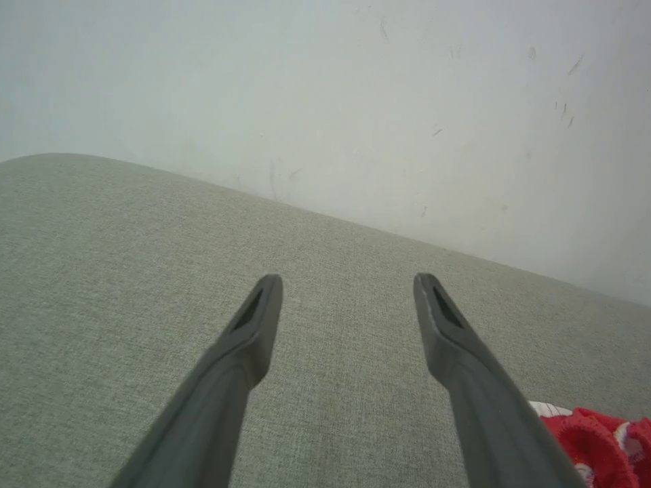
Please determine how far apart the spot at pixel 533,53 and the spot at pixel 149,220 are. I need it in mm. Approximately 508 millimeters.
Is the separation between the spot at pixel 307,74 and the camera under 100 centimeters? Yes.
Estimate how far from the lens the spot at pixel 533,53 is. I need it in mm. Approximately 410 millimeters.
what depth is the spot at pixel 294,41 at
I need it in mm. Approximately 460 millimeters.
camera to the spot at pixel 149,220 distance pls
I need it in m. Approximately 0.332 meters.
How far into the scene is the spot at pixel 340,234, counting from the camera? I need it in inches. Approximately 15.5 inches.
